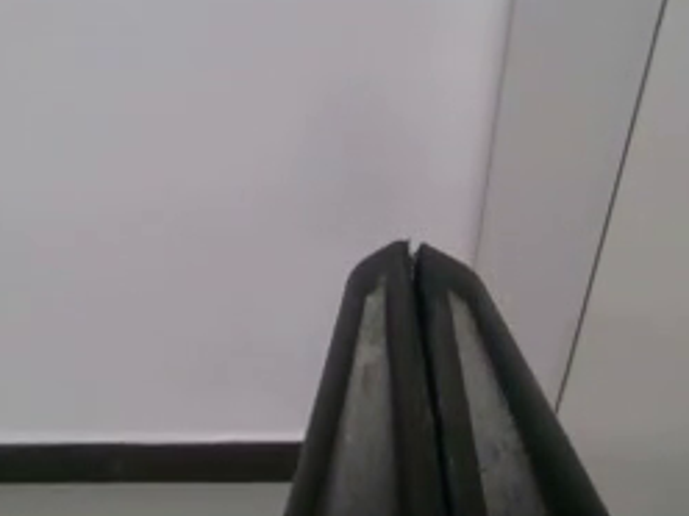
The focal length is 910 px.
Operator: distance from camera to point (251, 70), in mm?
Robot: 784 millimeters.
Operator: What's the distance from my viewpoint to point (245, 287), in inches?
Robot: 36.4 inches.
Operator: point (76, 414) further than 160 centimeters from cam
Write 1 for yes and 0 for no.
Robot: 0
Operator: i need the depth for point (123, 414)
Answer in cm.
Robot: 102.6 centimeters.
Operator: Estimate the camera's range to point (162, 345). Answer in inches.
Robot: 38.0 inches.
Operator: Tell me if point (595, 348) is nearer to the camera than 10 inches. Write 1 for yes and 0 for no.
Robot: 0
